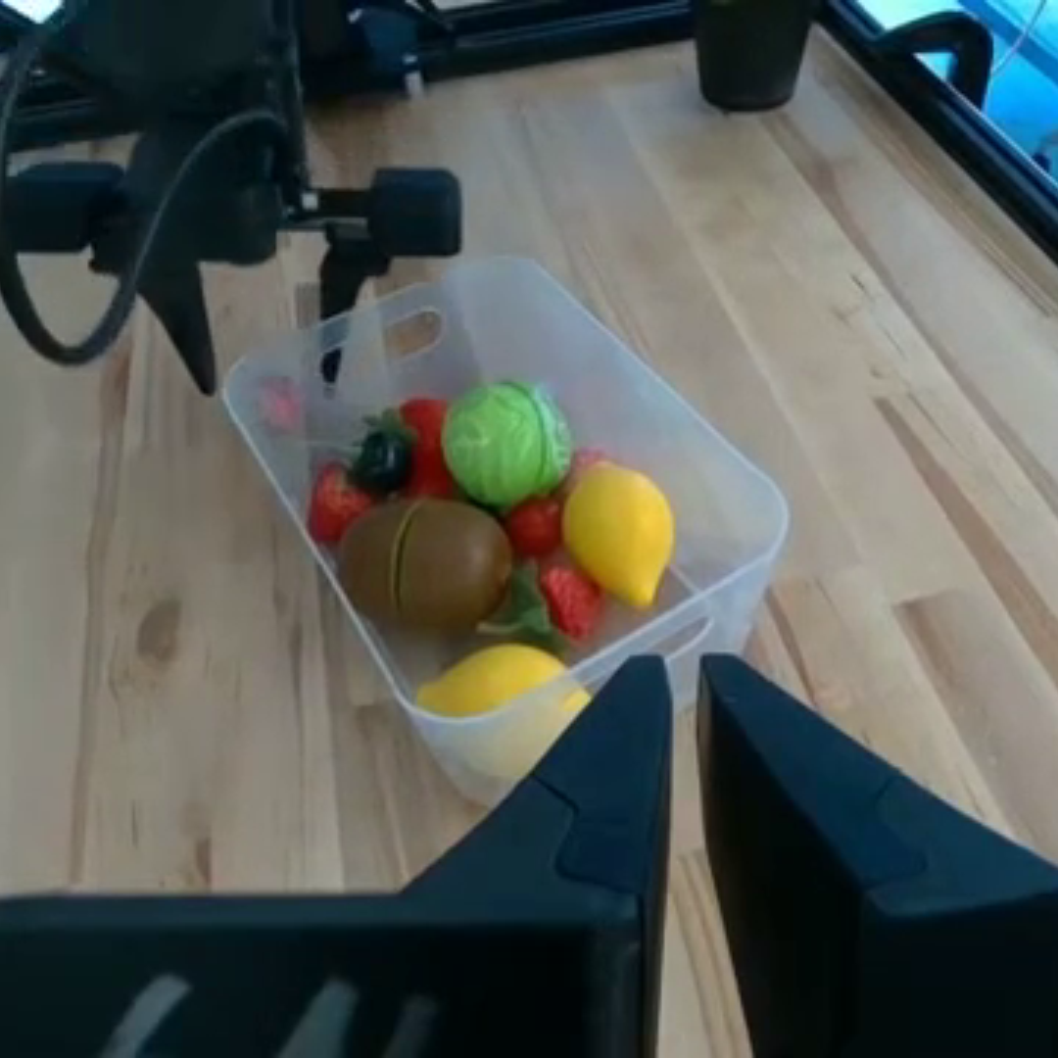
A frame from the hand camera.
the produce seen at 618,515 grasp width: 39 millimetres
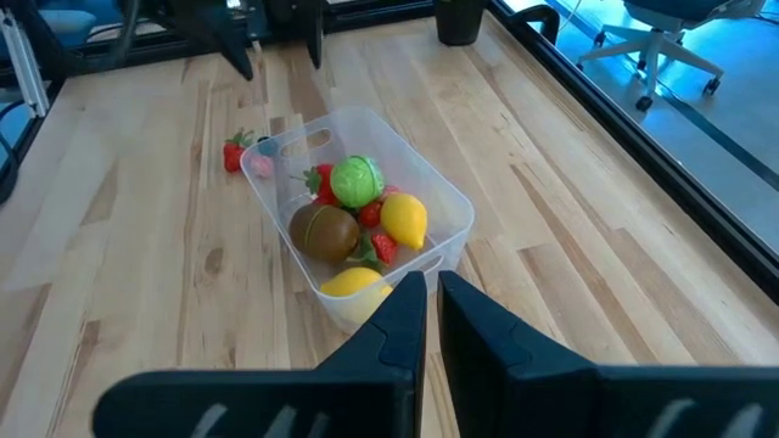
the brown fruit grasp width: 65 millimetres
